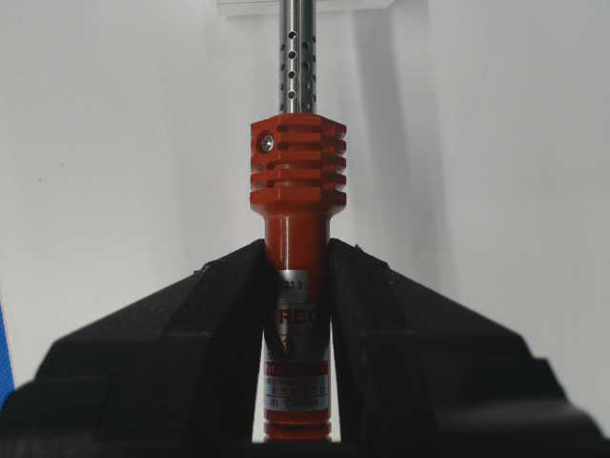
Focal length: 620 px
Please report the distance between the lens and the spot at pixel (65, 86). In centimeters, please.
20.2 centimeters
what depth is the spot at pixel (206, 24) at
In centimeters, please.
20.3 centimeters
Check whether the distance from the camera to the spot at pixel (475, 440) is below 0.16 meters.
yes
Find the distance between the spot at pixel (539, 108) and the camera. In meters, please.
0.214 meters
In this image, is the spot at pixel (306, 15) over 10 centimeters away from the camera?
yes
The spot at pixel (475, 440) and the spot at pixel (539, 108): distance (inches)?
6.9 inches
